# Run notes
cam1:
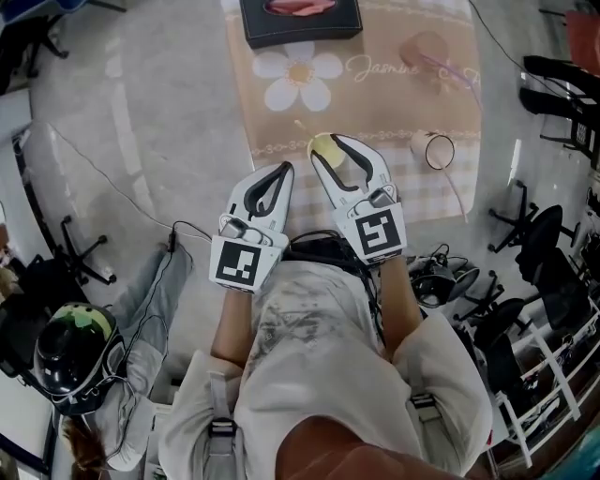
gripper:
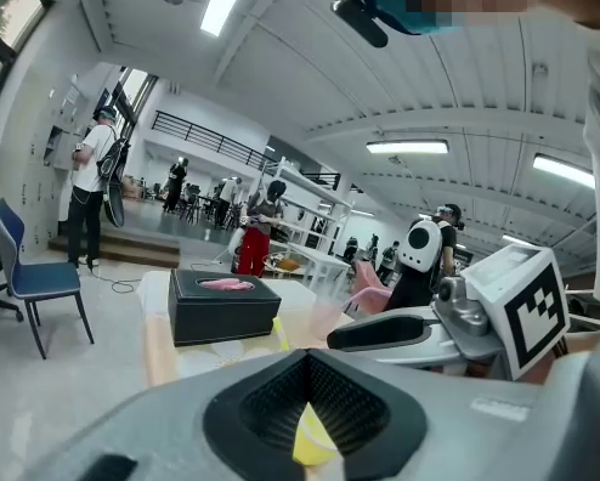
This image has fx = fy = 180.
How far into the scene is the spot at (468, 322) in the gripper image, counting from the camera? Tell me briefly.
Estimated at 0.09m.
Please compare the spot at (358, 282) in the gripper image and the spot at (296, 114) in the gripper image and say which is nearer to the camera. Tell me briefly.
It's the spot at (358, 282) in the gripper image.
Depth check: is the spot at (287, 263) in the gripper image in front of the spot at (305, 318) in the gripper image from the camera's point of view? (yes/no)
no
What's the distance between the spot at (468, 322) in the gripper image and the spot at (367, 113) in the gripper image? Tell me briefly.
2.94m
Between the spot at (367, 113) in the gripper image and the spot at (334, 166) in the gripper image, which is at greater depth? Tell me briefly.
The spot at (334, 166) in the gripper image.
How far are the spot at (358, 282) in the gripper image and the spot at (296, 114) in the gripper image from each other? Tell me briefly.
Best guess: 2.92m.
